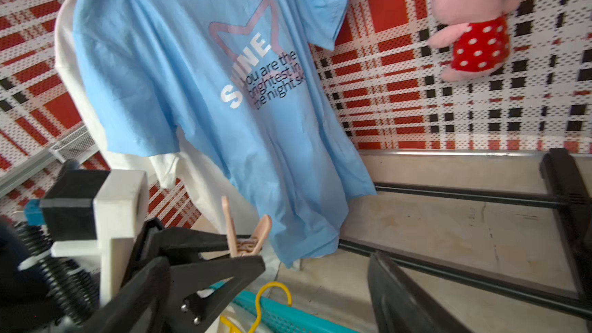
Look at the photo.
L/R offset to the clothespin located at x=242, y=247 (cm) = left by 2.2
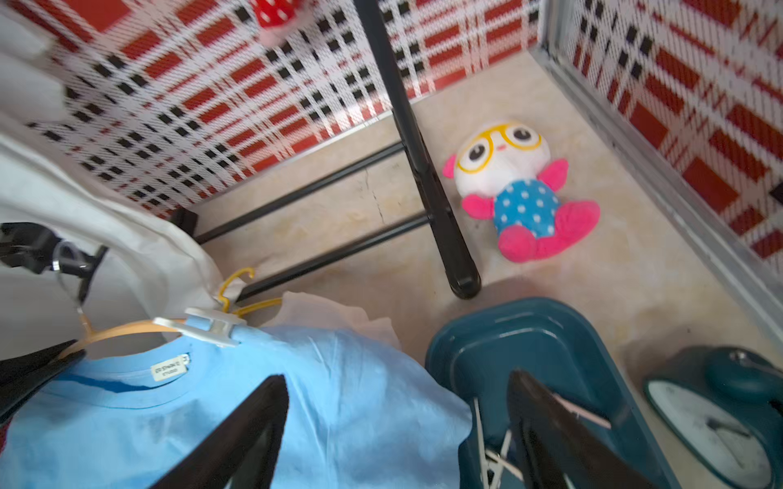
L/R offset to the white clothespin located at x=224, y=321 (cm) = left by 14.5
